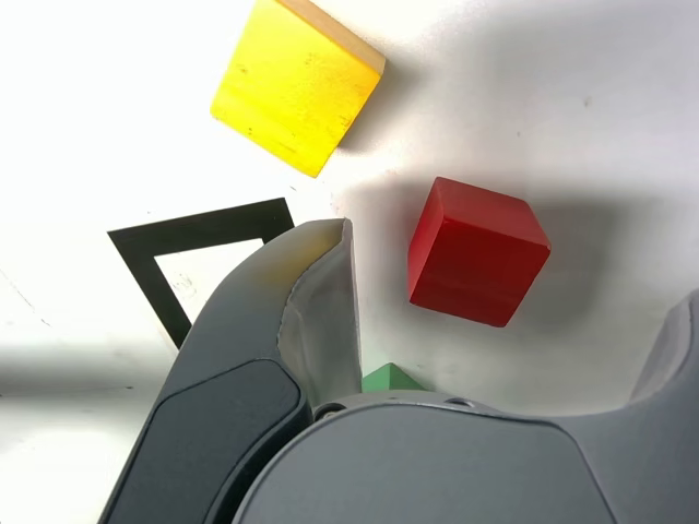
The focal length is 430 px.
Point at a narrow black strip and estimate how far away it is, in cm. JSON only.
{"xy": [263, 221], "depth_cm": 20.2}
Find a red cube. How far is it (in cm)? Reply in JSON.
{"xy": [478, 251], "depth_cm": 15.2}
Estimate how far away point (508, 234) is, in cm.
14.9
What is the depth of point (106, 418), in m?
0.308
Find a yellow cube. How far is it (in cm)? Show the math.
Location: (301, 75)
Endpoints: (238, 44), (354, 117)
Apparent size = sqrt((354 - 238)**2 + (117 - 44)**2) = 137 px
Actual size ~ 4.0 cm
Distance = focal length * actual size / apparent size = 430 * 4.0 / 137 = 12.6 cm
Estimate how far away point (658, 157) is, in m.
0.165
